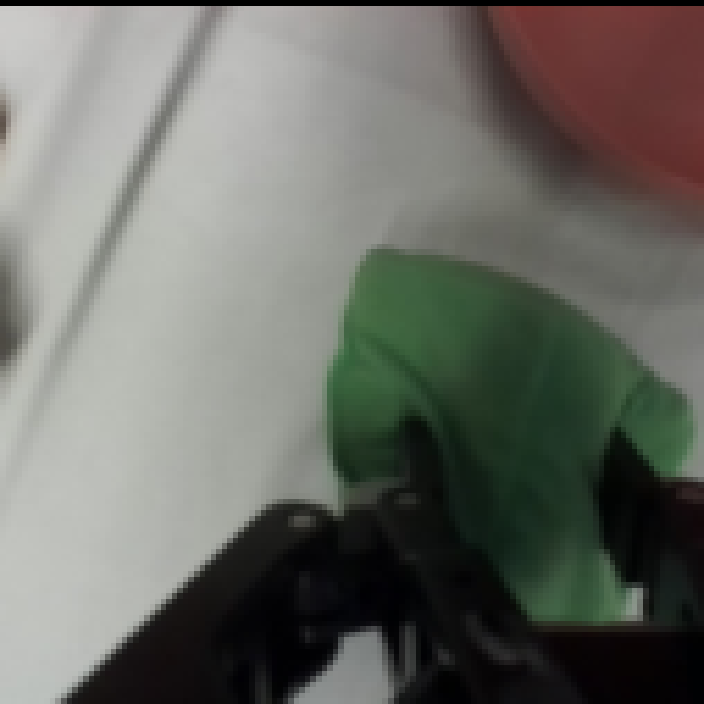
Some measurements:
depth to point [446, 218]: 24 centimetres
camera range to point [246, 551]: 10 centimetres
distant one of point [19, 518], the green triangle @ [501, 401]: point [19, 518]
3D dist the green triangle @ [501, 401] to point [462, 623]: 7 centimetres
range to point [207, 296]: 24 centimetres
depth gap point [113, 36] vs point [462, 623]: 15 centimetres
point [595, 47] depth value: 23 centimetres
